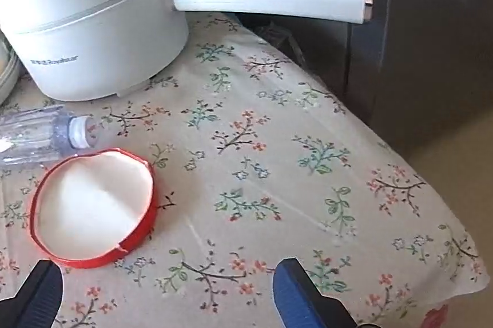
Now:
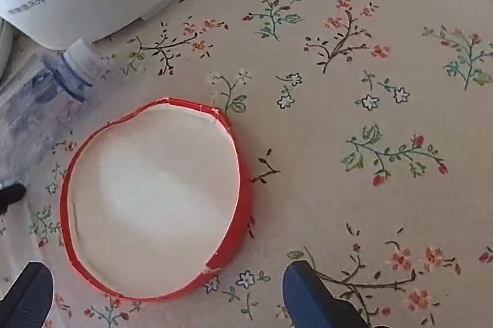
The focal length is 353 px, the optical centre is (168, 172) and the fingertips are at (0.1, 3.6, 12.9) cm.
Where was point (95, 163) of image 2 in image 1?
[61, 179]
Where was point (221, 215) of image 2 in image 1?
[132, 221]
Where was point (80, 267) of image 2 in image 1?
[35, 239]
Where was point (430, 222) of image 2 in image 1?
[263, 246]
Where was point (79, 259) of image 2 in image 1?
[36, 236]
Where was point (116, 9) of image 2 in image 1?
[102, 83]
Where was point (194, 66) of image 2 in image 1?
[141, 134]
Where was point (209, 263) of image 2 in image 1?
[117, 245]
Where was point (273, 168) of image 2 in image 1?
[172, 202]
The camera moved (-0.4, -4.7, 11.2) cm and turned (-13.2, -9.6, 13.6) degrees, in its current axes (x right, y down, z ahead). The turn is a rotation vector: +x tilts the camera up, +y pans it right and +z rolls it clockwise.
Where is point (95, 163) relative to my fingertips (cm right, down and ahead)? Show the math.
In image 1: (61, 179)
Lens distortion: small
Without the rotation = (61, 179) rotated by (13.2, 9.6, -13.6) degrees = (117, 116)
Parallax in y = 116 - 163 = -47 px
Pixels from centre = 116 - 172 = -56 px
Depth = (focal length · move down - pixels from centre · move ahead) / parallax = (353 · (-4.7) - (-56) · 11.2) / (-47) = (-1659.1 - (-627.2)) / (-47) = -1031.9 / (-47) = 22.0 cm
Right of the camera = (x - centre x) · depth / focal length = (95 - 168) · 22.0 / 353 = -4.5 cm
Down from the camera = (y - centre y) · depth / focal length = (163 - 172) · 22.0 / 353 = -0.6 cm
From the fingertips = (right, down, depth) - fingertips = (-4.5, -0.6, 22.0) - (0.1, 3.6, 12.9) = (-4.6, -4.2, 9.1) cm
Is that point where the fingertips would close? no
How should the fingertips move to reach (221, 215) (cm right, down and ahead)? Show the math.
In image 1: (132, 221)
Lens distortion: small
Without the rotation = (132, 221) rotated by (13.2, 9.6, -13.6) degrees = (194, 140)
Parallax in y = 140 - 215 = -75 px
Pixels from centre = 140 - 172 = -32 px
Depth = (focal length · move down - pixels from centre · move ahead) / parallax = (353 · (-4.7) - (-32) · 11.2) / (-75) = (-1659.1 - (-358.4)) / (-75) = -1300.7 / (-75) = 17.3 cm
Right of the camera = (x - centre x) · depth / focal length = (221 - 168) · 17.3 / 353 = 2.6 cm
Down from the camera = (y - centre y) · depth / focal length = (215 - 172) · 17.3 / 353 = 2.1 cm
From the fingertips = (right, down, depth) - fingertips = (2.6, 2.1, 17.3) - (0.1, 3.6, 12.9) = (2.5, -1.5, 4.4) cm
Is that point where the fingertips would close? no
